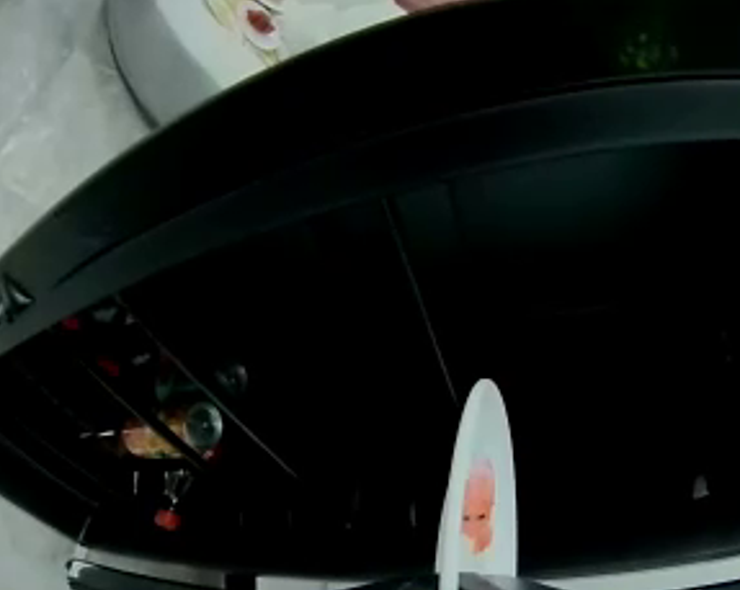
Depth comparison between the spot at pixel (119, 140) and the spot at pixel (591, 81): which is farther? Tell me briefly.
Answer: My answer is the spot at pixel (119, 140).
Which of the two, the spot at pixel (125, 124) or the spot at pixel (720, 135), is further from the camera? Tell me briefly.
Answer: The spot at pixel (125, 124), it's more distant.
How far is the spot at pixel (127, 562) from where the picture was taken? Tell me briefly.
Answer: The spot at pixel (127, 562) sits about 0.421 m away.
The spot at pixel (127, 562) from the spot at pixel (238, 73), distance? Tell me briefly.
Answer: Close to 0.894 m.
